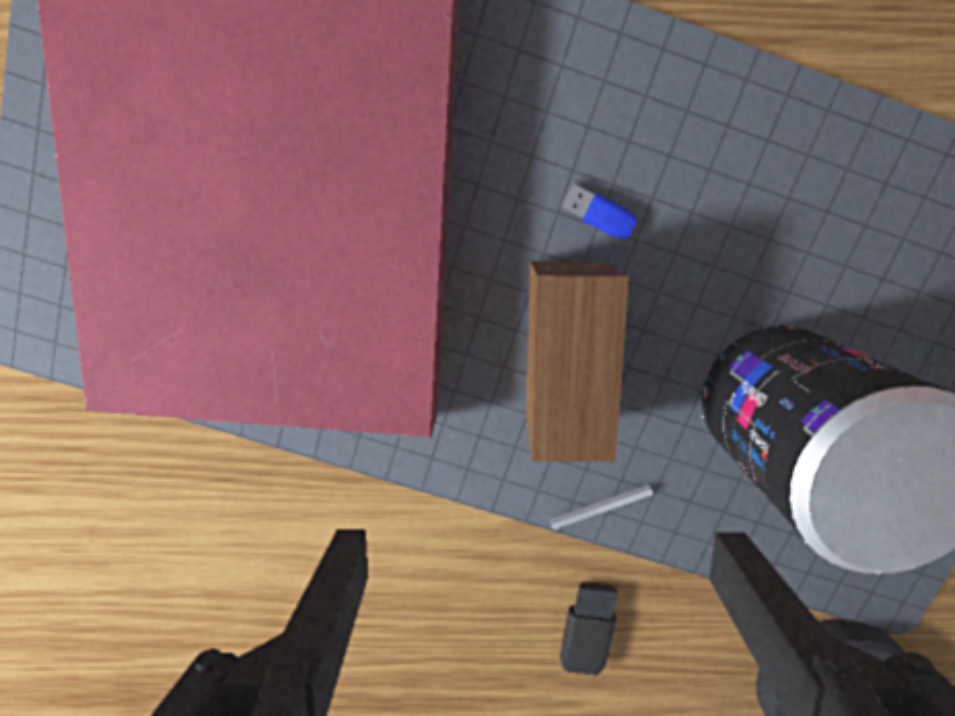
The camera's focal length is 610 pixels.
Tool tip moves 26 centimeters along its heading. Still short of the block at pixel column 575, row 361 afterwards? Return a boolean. false
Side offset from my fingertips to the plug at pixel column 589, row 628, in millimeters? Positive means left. -45
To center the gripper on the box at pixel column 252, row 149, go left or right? left
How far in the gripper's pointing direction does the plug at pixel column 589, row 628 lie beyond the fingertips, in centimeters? 14.9
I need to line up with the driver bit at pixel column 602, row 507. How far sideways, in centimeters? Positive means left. -4.9
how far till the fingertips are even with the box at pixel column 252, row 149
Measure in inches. 5.3
